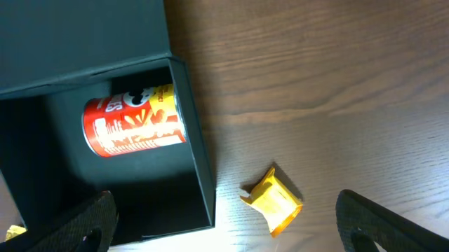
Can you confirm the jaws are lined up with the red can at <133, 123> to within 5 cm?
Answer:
no
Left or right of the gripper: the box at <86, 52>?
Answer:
left
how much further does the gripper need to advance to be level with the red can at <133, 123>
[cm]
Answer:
about 13.3 cm
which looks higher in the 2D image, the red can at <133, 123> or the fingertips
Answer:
the red can at <133, 123>
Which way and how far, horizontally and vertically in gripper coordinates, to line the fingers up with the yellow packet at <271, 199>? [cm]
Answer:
6.3 cm right, then 13.9 cm down
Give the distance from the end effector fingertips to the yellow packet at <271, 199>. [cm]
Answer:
about 21.8 cm
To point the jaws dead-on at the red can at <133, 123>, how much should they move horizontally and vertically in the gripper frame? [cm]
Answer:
8.9 cm left, then 2.1 cm down
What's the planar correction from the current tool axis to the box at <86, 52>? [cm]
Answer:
12.8 cm left, then 4.5 cm up
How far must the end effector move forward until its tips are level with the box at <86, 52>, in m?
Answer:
about 0.148 m
